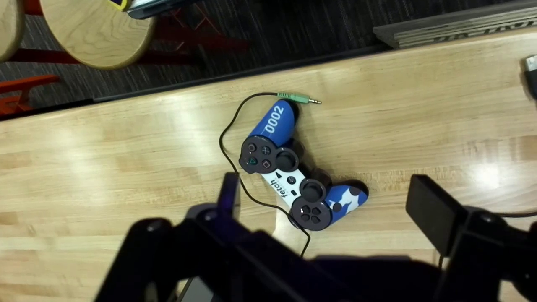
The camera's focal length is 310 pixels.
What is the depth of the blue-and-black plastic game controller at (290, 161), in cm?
34.5
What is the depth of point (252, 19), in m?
1.258
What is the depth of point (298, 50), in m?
1.240
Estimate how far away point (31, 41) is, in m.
1.542
